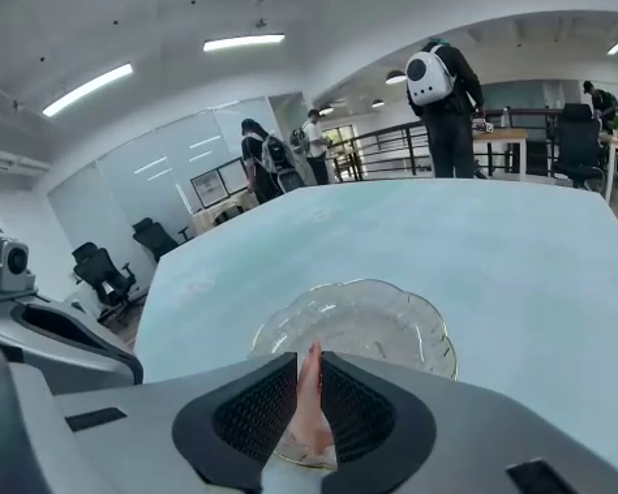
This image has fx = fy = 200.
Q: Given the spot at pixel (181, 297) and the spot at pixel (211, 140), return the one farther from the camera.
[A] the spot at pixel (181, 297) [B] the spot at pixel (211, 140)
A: B
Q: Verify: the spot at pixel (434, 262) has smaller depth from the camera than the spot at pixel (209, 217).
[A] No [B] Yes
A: B
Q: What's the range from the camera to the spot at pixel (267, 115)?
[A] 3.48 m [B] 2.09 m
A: A
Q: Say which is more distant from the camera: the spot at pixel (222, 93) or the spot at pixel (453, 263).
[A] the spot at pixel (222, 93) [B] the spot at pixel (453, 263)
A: A
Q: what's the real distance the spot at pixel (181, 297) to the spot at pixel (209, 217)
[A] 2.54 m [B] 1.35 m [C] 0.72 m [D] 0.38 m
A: A
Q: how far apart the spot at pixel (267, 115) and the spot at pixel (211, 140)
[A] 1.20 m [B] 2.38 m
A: A
